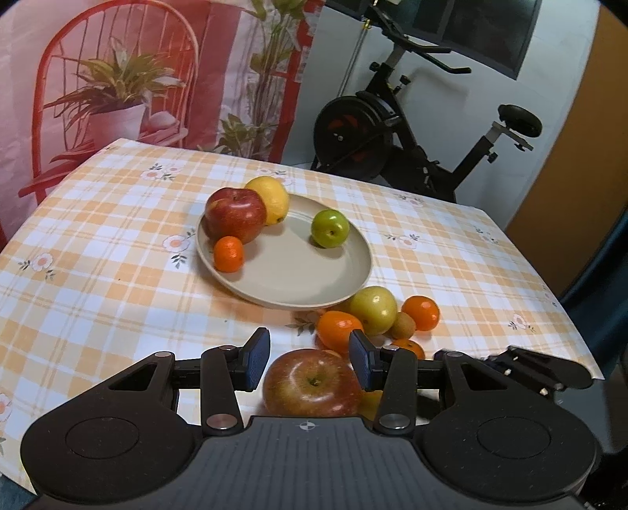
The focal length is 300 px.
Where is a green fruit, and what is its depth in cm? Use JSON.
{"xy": [373, 305], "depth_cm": 25.6}
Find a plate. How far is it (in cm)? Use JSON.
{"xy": [286, 271], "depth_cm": 31.1}
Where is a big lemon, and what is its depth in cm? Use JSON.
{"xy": [271, 190], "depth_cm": 32.9}
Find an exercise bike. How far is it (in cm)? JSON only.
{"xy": [354, 128], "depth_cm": 133.6}
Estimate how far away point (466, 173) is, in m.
1.08
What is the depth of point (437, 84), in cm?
121.0
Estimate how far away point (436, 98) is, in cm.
125.1
